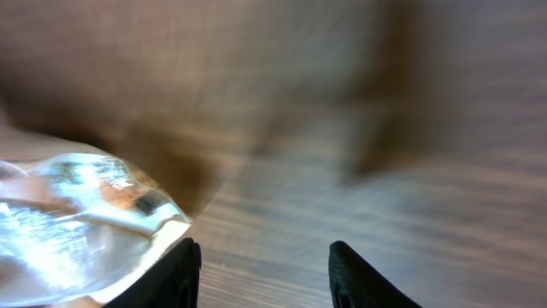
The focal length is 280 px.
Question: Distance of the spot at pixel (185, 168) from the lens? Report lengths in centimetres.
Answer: Approx. 13.6 centimetres

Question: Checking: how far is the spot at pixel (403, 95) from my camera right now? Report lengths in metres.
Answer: Approx. 0.093 metres

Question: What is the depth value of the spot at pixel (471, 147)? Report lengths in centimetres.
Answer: Approx. 9.3 centimetres

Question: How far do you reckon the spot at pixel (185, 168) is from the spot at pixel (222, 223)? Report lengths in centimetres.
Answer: Approx. 3.4 centimetres

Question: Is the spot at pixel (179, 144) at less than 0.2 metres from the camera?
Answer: Yes

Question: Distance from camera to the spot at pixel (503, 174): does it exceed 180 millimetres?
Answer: No

